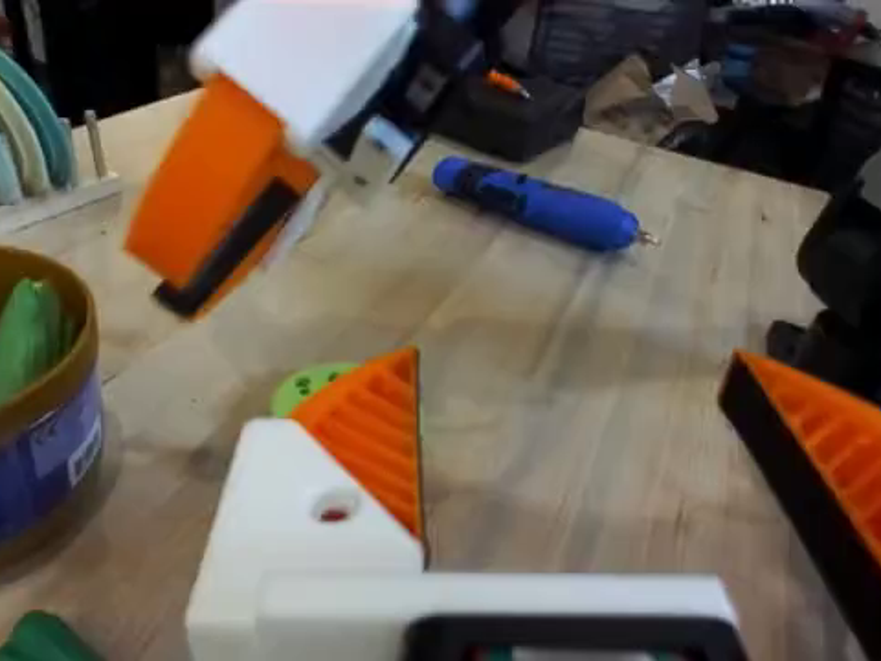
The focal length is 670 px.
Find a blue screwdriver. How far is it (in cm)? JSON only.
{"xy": [560, 212], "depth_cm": 61.6}
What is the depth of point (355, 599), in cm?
9.2
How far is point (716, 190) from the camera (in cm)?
80.7
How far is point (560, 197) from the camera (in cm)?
62.0
